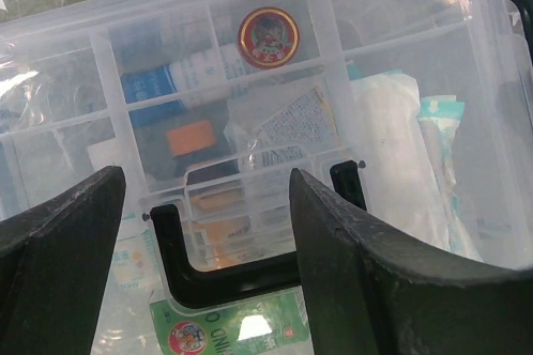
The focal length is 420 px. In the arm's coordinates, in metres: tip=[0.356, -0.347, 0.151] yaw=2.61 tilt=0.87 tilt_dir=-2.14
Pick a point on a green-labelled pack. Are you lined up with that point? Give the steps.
Green-labelled pack: at (203, 341)
Spot straight below the gripper: (224, 175)
Offset right in the image: about -0.008 m
Offset up in the image: about -0.065 m
Image right, in the arm's axes = (cos(yaw), sin(yaw)) = (cos(2.61), sin(2.61)) = (-0.862, 0.507)
Image up, in the arm's axes = (-sin(yaw), cos(yaw)) = (-0.507, -0.862)
Move = offset right * image right + offset up * image up = -0.008 * (-0.862, 0.507) + (-0.065) * (-0.507, -0.862) = (0.040, 0.052) m
Target = tip + move = (0.356, -0.347) + (0.040, 0.052) = (0.396, -0.295) m
Distance to move = sqrt(0.040^2 + 0.052^2) = 0.066 m
Lined up (within 0.02 m)? 0.066 >= 0.02, so no
